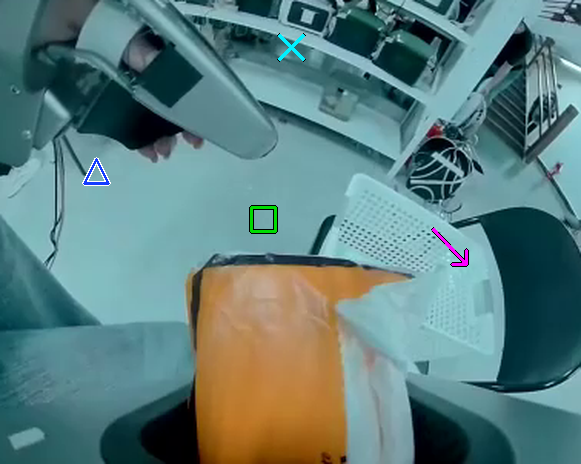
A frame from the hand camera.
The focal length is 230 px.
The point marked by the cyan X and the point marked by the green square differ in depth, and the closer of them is the point marked by the green square.
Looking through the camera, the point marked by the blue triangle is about 106.4 cm away.
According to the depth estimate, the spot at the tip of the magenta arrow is 44.8 cm from the camera.
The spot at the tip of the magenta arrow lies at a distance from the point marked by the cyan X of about 240.4 cm.
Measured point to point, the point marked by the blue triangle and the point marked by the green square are 97.5 cm apart.
